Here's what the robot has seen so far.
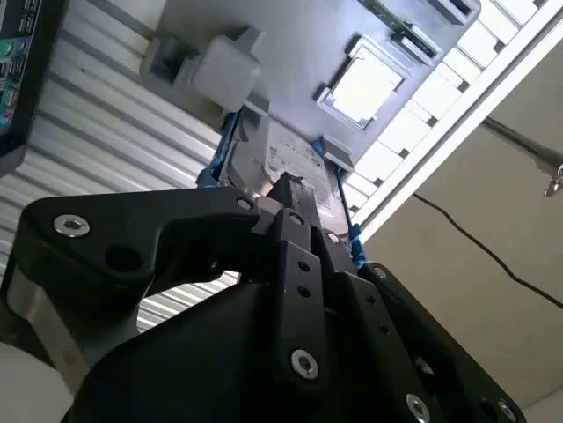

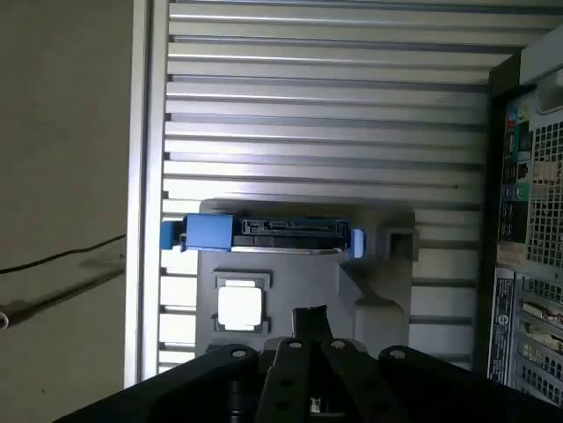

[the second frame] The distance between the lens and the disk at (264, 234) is 0.213 m.
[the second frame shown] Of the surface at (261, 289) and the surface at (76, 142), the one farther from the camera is the surface at (76, 142).
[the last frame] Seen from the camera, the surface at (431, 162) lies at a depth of 0.352 m.
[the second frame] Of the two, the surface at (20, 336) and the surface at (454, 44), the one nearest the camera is the surface at (454, 44).
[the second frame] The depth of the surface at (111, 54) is 1.151 m.
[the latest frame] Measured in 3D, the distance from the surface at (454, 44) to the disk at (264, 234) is 0.298 m.
